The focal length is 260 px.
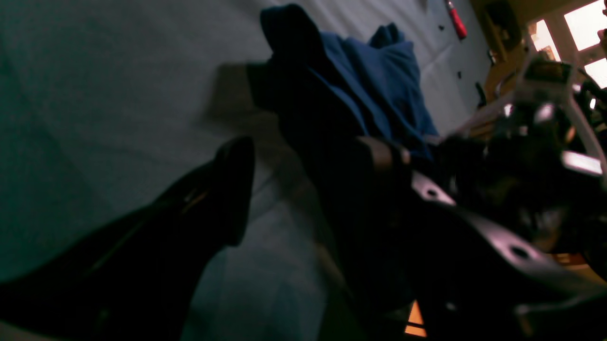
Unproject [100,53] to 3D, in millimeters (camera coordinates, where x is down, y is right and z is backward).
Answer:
(-62, -106, -130)

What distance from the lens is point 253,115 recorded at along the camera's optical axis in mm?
182

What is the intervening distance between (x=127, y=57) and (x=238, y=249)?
12.2cm

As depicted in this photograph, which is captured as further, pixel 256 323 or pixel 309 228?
pixel 309 228

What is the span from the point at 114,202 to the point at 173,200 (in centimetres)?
7.0

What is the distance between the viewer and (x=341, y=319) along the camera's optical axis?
18.6cm

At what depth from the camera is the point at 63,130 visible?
0.372 feet

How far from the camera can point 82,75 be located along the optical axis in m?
0.123

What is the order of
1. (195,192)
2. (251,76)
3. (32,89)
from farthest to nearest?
(251,76) → (32,89) → (195,192)

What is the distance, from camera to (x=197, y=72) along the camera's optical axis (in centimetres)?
16.2

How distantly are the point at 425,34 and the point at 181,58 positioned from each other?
48.8 cm

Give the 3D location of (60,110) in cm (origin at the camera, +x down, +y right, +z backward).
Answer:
(-2.9, -11.2, -11.4)

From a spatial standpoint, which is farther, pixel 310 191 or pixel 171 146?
pixel 310 191

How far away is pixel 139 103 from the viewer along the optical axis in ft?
0.448

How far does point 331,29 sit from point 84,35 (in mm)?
217

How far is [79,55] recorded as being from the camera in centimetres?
12.4

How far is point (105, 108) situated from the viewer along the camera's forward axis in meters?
0.126
